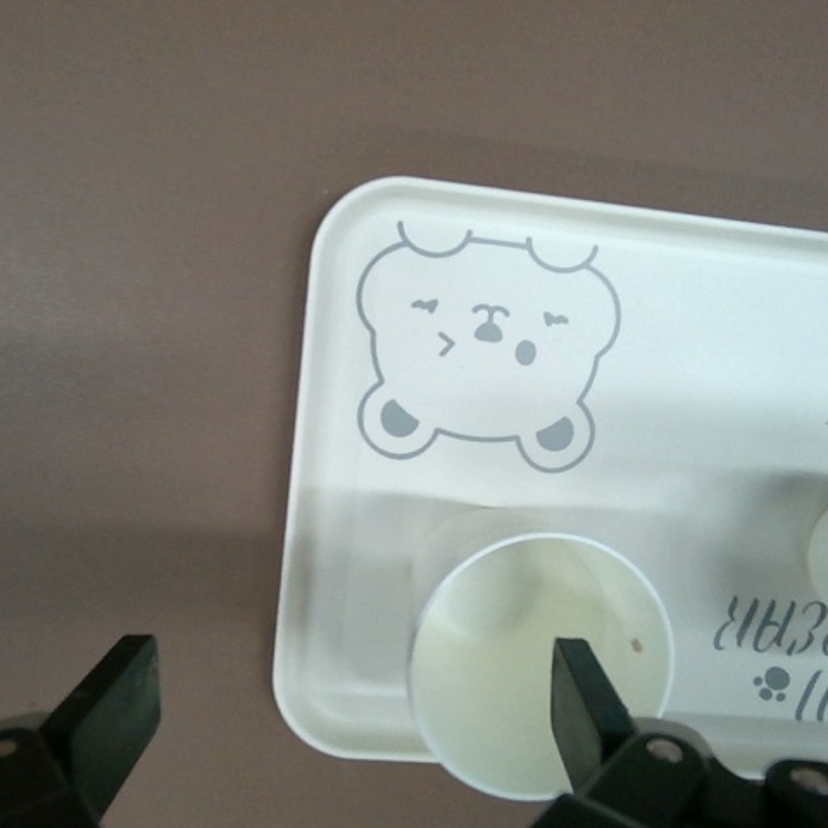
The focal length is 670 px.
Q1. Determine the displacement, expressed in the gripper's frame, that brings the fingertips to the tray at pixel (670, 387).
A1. Right: 11.9 centimetres, up: 6.7 centimetres, forward: 10.9 centimetres.

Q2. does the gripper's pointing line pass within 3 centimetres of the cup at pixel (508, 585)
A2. No.

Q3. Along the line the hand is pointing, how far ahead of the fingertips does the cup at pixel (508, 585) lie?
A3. ~10.2 centimetres.

